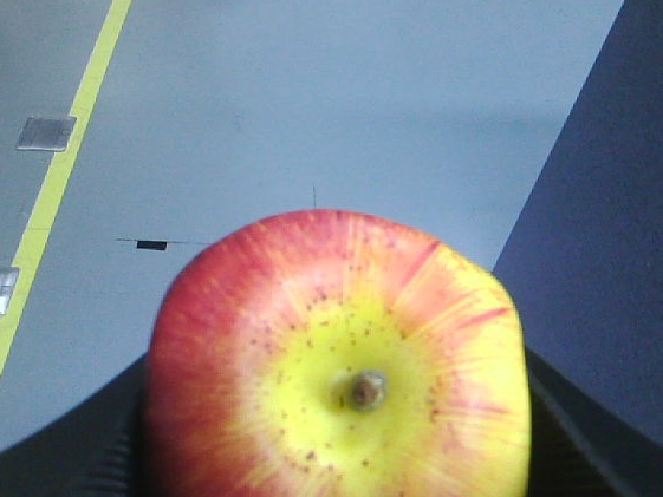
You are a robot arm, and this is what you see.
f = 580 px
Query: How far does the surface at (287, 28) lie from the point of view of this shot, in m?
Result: The depth is 1.70 m.
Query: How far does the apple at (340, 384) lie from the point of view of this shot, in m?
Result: The depth is 0.10 m.
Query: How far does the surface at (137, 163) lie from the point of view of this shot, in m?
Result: The depth is 1.41 m.
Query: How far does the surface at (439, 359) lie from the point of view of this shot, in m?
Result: The depth is 0.10 m.
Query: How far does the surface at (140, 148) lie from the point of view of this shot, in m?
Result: The depth is 1.44 m.
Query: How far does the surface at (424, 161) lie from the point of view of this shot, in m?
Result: The depth is 1.43 m.
